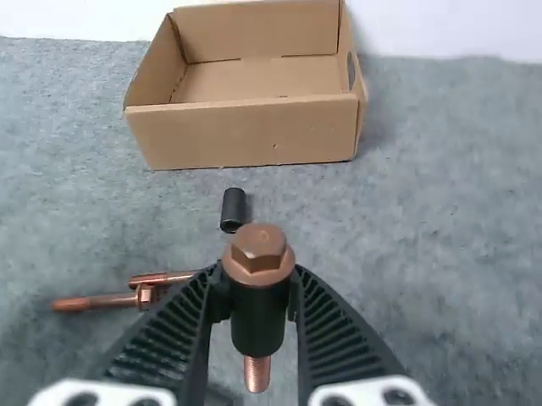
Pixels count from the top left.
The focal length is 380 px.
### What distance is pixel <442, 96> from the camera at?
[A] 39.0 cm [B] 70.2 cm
A

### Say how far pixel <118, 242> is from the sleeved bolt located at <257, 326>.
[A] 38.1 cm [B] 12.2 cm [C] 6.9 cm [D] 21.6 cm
D

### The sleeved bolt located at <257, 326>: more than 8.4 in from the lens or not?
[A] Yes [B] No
B

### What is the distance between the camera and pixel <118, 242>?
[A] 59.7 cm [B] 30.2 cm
B

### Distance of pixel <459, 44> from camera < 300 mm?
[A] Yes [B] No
B

